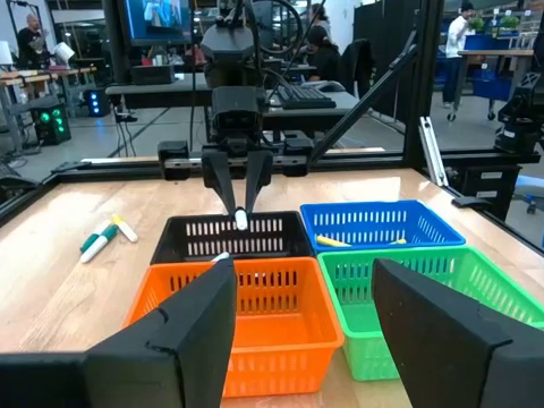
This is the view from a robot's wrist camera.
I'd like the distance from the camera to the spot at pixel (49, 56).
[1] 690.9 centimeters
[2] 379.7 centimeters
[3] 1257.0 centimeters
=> 2
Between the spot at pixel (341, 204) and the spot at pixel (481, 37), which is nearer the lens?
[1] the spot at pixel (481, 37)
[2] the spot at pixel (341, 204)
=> 2
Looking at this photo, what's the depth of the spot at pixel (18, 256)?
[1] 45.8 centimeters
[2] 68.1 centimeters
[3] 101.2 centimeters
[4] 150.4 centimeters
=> 1
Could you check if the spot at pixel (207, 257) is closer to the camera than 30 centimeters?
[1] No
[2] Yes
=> 1
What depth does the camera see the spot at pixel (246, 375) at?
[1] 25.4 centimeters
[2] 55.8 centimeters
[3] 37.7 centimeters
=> 1
